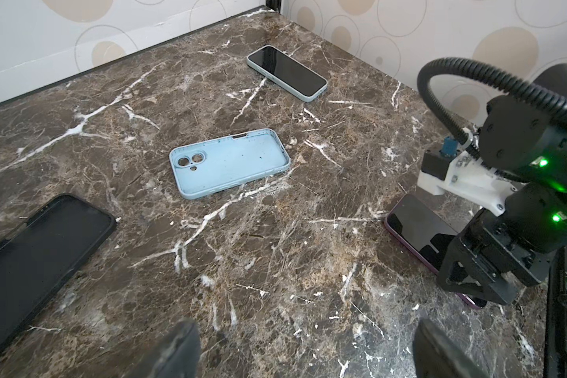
Prompt: Okay, and how long is the light blue case (m)?
Response: about 0.151 m

Prompt: What's the distance to the light blue case from the camera position (m)?
Response: about 0.362 m

